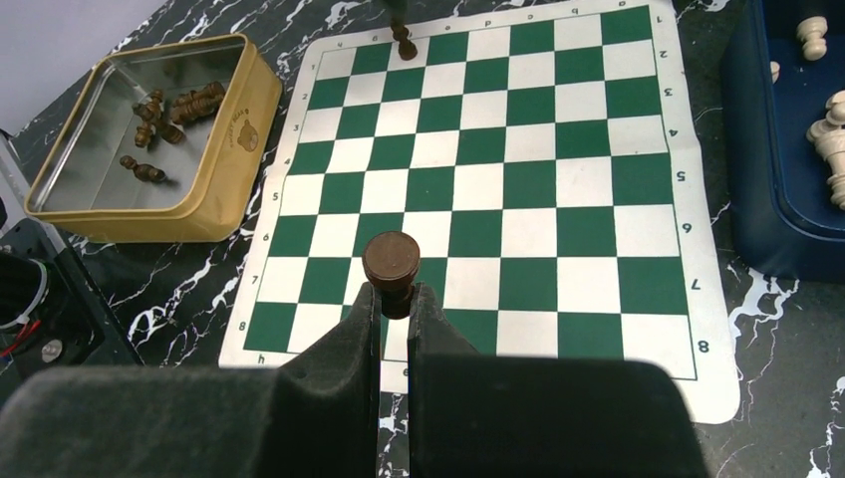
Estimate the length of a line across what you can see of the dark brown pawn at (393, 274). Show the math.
True size ≈ 1.5 cm
Opposite edges: (363, 268), (414, 279)
Apparent size = √((414 - 363)² + (279 - 268)²) = 52 px
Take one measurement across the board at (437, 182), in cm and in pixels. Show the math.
True size ≈ 33.6 cm
Opposite edges: (274, 164), (708, 214)
Apparent size = √((708 - 274)² + (214 - 164)²) = 437 px
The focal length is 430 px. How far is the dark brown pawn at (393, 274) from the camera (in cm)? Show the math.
Distance = focal length · true size / apparent size = 430 · 1.5 / 52 = 12.4 cm
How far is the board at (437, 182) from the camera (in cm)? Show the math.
Distance = focal length · true size / apparent size = 430 · 33.6 / 437 = 33.1 cm
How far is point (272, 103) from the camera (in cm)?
40.8
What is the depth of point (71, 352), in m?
0.356
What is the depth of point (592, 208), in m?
0.291
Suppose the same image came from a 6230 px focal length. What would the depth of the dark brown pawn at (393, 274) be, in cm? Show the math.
Distance = focal length · true size / apparent size = 6230 · 1.5 / 52 = 179.7 cm
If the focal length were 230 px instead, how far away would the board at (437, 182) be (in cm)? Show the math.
Distance = focal length · true size / apparent size = 230 · 33.6 / 437 = 17.7 cm
